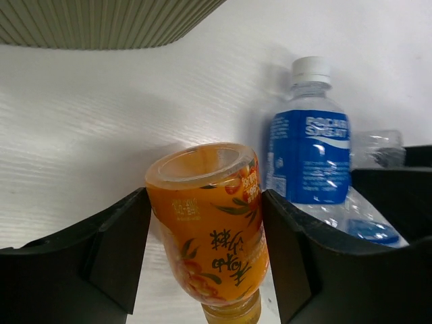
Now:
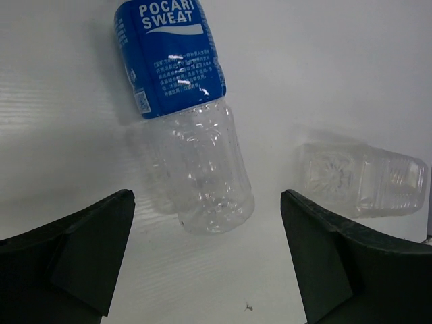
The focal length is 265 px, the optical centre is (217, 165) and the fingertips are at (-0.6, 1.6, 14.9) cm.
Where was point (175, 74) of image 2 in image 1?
[319, 176]
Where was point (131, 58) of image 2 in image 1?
[285, 150]
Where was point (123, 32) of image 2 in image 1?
[286, 129]
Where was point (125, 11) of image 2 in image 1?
[294, 116]
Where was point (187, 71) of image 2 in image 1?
[329, 175]
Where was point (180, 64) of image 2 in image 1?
[326, 169]
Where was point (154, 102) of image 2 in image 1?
[291, 190]
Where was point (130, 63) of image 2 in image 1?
[282, 153]
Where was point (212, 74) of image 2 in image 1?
[346, 183]
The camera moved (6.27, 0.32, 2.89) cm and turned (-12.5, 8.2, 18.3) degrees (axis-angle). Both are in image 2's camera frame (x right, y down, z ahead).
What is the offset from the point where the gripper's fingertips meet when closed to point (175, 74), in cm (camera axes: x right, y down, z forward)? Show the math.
Same point in image 1: (319, 176)
Lens distortion: small
Without the rotation = (319, 176) rotated by (12.5, -8.2, -18.3) degrees = (269, 93)
Shift in x = 269 − 175 = 94 px
Pixels from centre = 269 − 217 = 52 px
Depth = (focal length × move right − pixels from centre × move ahead) ÷ shift = (265 × 6.27 − 52 × 2.89) ÷ 94 = (1661.55 − 150.28) ÷ 94 = 1511.27 ÷ 94 = 16.1 cm
Right of the camera = (x − centre x) × depth ÷ focal length = (175 − 217) × 16.1 ÷ 265 = -2.6 cm
Down from the camera = (y − centre y) × depth ÷ focal length = (74 − 165) × 16.1 ÷ 265 = -5.5 cm
Offset = (right, down, depth) − fingertips = (-2.6, -5.5, 16.1) − (-0.6, 1.6, 14.9) = (-2.0, -7.1, 1.2) cm
If I closed now, would that point be between the fingertips? no
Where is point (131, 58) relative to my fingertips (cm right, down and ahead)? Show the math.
Same point in image 1: (285, 150)
Lens distortion: small
Without the rotation = (285, 150) rotated by (12.5, -8.2, -18.3) degrees = (231, 77)
Shift in x = 231 − 131 = 100 px
Pixels from centre = 231 − 217 = 14 px
Depth = (focal length × move right − pixels from centre × move ahead) ÷ shift = (265 × 6.27 − 14 × 2.89) ÷ 100 = (1661.55 − 40.46) ÷ 100 = 1621.09 ÷ 100 = 16.2 cm
Right of the camera = (x − centre x) × depth ÷ focal length = (131 − 217) × 16.2 ÷ 265 = -5.3 cm
Down from the camera = (y − centre y) × depth ÷ focal length = (58 − 165) × 16.2 ÷ 265 = -6.5 cm
Offset = (right, down, depth) − fingertips = (-5.3, -6.5, 16.2) − (-0.6, 1.6, 14.9) = (-4.7, -8.1, 1.3) cm
If I closed now, would that point be between the fingertips? no
